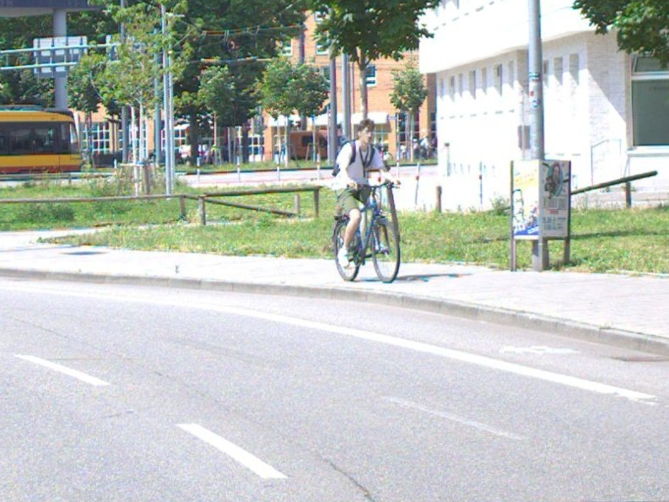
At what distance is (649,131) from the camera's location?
68807 millimetres

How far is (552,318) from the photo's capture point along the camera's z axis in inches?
1055

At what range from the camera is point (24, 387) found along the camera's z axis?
2048cm

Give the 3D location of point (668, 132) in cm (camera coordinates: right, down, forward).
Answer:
(830, -295, 7236)

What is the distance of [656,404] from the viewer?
1942 centimetres

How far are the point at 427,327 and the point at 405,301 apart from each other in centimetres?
291

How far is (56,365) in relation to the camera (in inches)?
887

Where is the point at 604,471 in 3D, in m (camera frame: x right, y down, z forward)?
(1.40, 1.14, 15.17)

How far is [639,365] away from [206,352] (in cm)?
368

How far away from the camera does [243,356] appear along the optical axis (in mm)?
23764

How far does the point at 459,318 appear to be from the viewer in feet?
94.7

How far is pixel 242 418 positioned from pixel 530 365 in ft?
17.0

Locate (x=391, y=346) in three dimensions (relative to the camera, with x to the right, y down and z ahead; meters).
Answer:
(0.49, 0.82, 24.99)

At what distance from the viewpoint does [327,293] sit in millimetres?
32459

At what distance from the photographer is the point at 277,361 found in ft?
76.6

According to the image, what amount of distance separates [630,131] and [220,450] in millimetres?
53551

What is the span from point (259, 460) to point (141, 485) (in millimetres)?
1370
